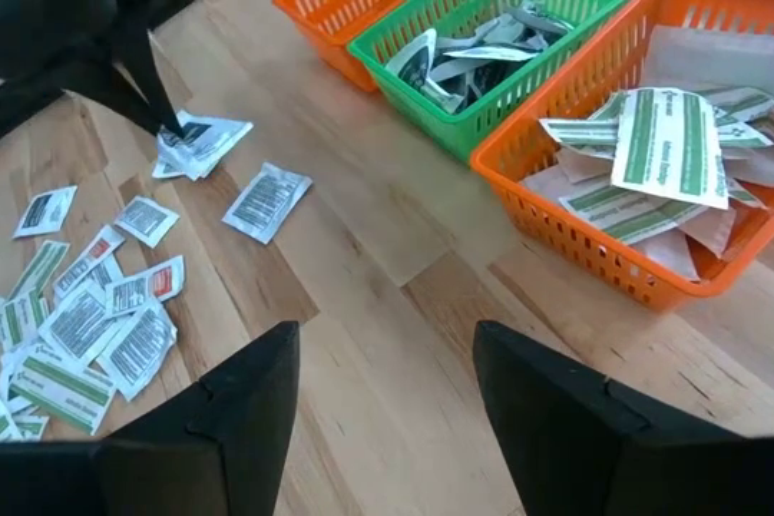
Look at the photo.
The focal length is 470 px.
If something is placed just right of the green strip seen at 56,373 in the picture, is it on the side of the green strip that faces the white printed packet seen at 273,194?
yes
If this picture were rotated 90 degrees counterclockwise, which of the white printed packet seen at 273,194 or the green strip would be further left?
the white printed packet
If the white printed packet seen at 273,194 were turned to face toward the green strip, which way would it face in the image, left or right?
left
